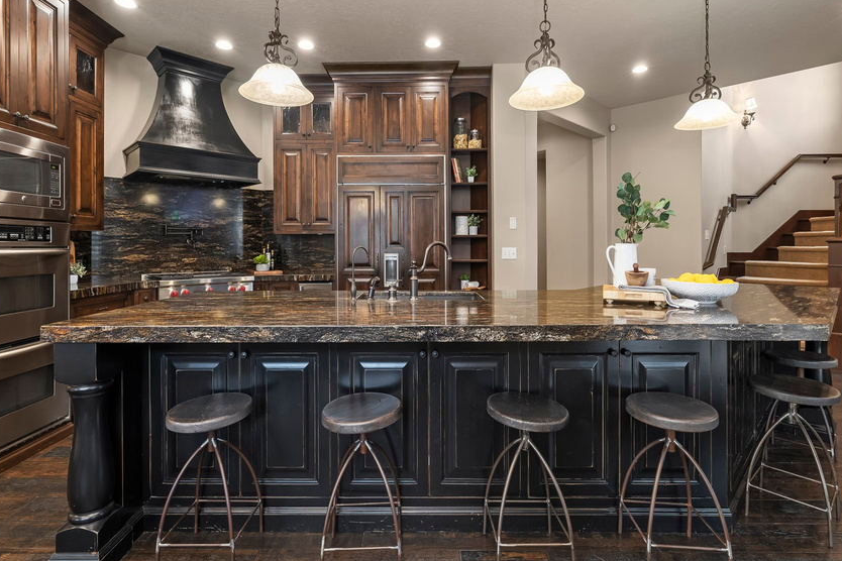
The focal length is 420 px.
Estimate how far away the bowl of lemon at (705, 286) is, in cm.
183.7
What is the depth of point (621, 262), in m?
2.305
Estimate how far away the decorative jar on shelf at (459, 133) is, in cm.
456.2
